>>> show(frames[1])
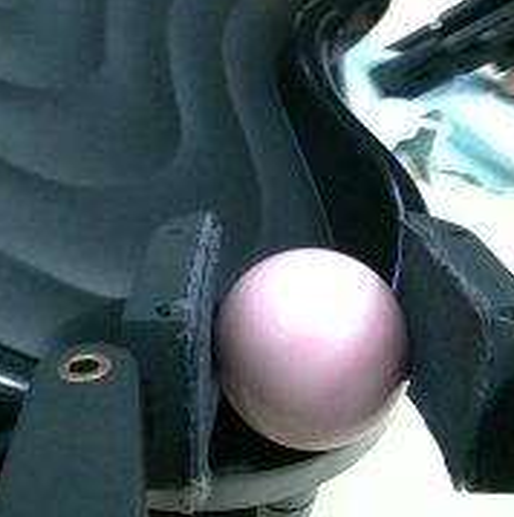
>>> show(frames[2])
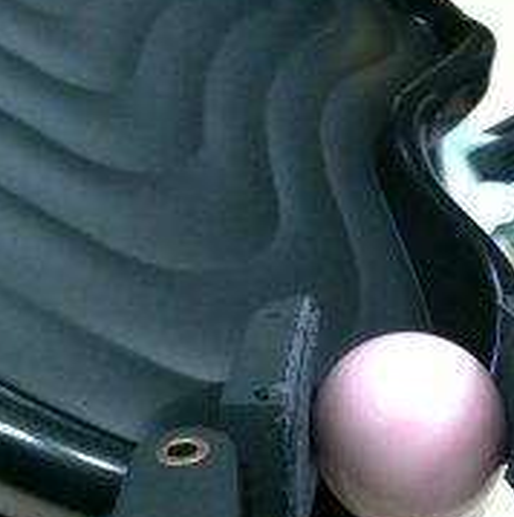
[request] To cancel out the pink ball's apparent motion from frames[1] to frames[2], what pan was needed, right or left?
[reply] right
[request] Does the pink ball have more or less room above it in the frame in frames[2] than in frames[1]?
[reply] more
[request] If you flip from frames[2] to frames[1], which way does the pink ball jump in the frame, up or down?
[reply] up
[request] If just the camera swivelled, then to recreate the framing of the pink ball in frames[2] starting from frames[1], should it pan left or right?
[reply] left
